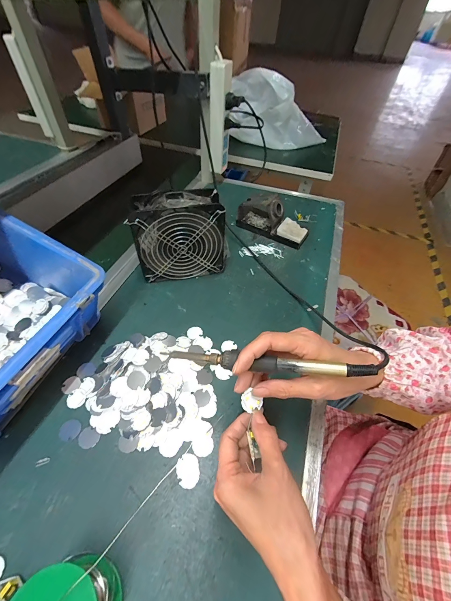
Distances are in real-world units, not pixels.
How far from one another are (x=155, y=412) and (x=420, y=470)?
287 millimetres

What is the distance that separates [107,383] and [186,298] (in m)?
0.187

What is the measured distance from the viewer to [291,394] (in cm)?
25.0

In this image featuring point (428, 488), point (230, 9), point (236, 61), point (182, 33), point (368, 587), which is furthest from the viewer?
point (236, 61)

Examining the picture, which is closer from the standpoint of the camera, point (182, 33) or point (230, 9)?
point (182, 33)

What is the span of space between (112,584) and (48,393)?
222 millimetres

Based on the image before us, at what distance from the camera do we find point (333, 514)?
0.383m

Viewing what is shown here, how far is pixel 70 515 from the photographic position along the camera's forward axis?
0.905 feet

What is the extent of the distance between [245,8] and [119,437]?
270.4 cm

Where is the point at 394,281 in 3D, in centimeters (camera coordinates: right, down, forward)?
(104.3, -11.7, 159.8)

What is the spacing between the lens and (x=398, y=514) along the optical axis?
0.242 meters

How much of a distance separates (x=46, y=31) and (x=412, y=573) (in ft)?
5.962

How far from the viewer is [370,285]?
62.09 inches

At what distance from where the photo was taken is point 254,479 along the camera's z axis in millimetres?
223

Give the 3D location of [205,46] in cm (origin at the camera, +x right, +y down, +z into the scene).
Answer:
(-4.1, -50.3, 51.2)

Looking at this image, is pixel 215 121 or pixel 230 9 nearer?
pixel 215 121

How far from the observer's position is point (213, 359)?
26.3 centimetres

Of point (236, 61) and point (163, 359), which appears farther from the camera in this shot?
point (236, 61)

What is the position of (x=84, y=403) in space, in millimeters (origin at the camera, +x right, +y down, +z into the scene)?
(-188, 137, 345)

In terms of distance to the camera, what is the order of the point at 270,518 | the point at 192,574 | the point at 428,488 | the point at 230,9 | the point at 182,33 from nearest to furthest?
the point at 270,518 < the point at 428,488 < the point at 192,574 < the point at 182,33 < the point at 230,9

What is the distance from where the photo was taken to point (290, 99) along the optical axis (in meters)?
0.794

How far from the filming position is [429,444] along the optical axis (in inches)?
9.73

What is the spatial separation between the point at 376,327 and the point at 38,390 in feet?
2.645
